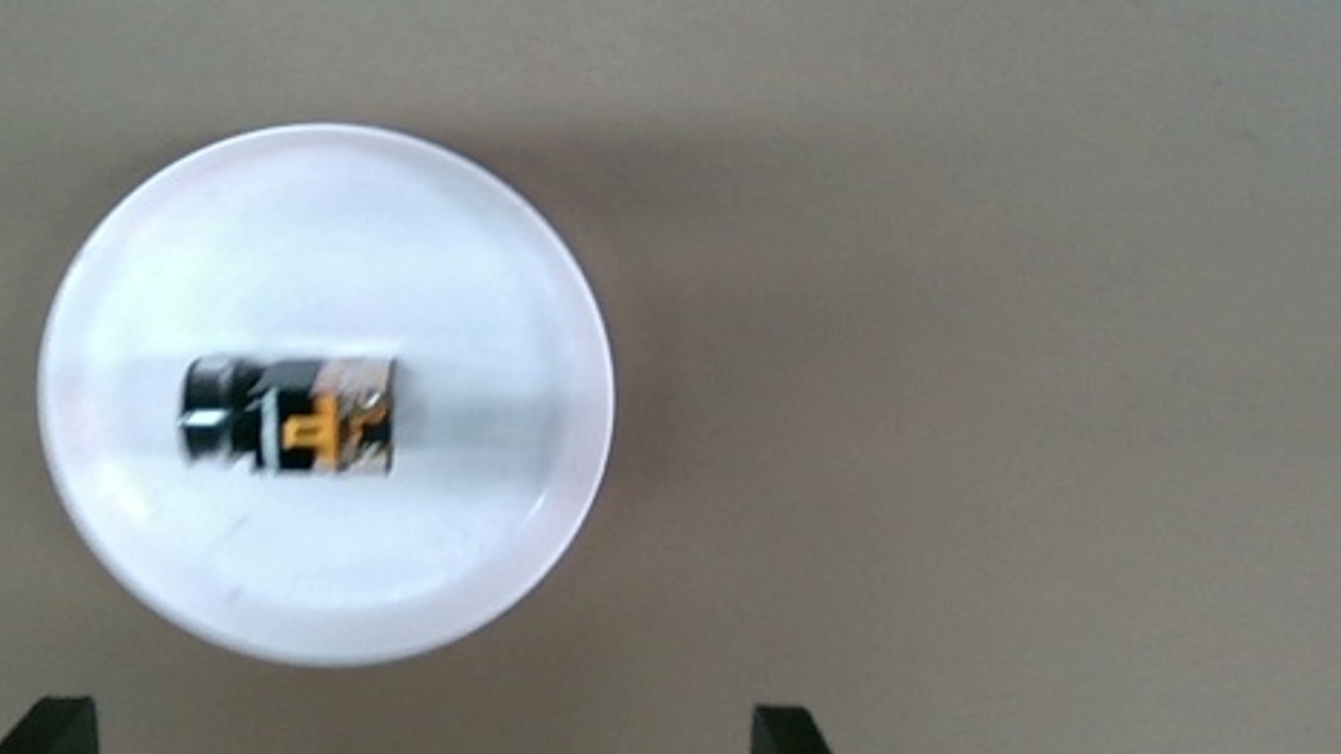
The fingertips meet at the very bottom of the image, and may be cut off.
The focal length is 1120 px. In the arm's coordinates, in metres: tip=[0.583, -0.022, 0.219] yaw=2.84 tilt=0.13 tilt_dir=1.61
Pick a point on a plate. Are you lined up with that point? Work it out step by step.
Plate: pixel (447, 234)
Going straight down, the gripper lands at: (439, 351)
Offset right in the image: about 0.003 m
Offset up in the image: about 0.040 m
Image right, in the arm's axes = (cos(yaw), sin(yaw)) = (cos(2.84), sin(2.84)) = (-0.955, 0.297)
Image up, in the arm's axes = (-sin(yaw), cos(yaw)) = (-0.297, -0.955)
Move = offset right * image right + offset up * image up = 0.003 * (-0.955, 0.297) + 0.040 * (-0.297, -0.955) = (-0.015, -0.037) m
Goal = tip + move = (0.583, -0.022) + (-0.015, -0.037) = (0.568, -0.059) m
Length of the move = sqrt((-0.015)^2 + (-0.037)^2) = 0.040 m
Lined up (within 0.02 m)? 0.040 >= 0.02, so no
